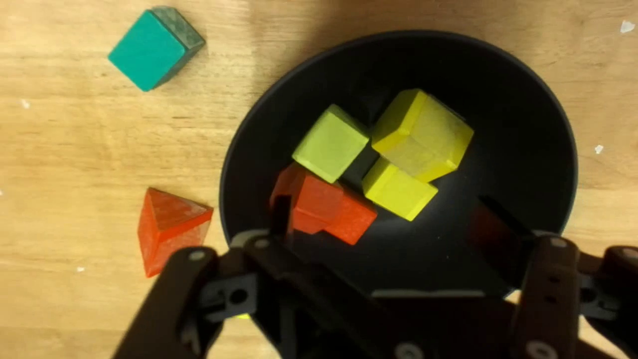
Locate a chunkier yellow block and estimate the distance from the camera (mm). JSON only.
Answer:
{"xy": [427, 135], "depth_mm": 186}

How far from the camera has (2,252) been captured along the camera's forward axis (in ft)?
0.894

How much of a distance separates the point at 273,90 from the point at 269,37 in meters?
0.069

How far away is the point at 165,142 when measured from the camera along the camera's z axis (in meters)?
0.232

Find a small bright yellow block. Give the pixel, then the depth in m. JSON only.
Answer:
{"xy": [398, 193], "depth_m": 0.220}

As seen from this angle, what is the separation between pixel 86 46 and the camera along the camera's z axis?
0.670ft

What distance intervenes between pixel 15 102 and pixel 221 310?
206mm

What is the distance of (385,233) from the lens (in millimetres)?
256

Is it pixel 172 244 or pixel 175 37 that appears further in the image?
pixel 172 244

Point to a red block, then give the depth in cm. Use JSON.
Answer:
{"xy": [316, 202], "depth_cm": 20.8}

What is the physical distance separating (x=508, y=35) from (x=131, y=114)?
223 mm

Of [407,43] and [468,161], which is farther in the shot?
[468,161]

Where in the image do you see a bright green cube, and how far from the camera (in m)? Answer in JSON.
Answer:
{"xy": [148, 50], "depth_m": 0.173}

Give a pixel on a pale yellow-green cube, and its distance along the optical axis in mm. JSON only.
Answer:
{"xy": [330, 145], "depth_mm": 199}

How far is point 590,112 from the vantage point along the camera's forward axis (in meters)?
0.221

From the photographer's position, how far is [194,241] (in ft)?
0.830

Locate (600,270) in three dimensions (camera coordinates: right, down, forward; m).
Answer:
(0.086, 0.027, 0.113)

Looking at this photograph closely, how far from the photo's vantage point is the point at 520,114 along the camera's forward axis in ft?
0.564

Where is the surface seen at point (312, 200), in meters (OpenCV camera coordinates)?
(-0.005, 0.011, 0.207)

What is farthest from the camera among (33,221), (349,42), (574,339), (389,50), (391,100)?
(33,221)

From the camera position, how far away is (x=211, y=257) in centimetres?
10.8

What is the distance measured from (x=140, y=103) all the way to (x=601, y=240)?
327 mm
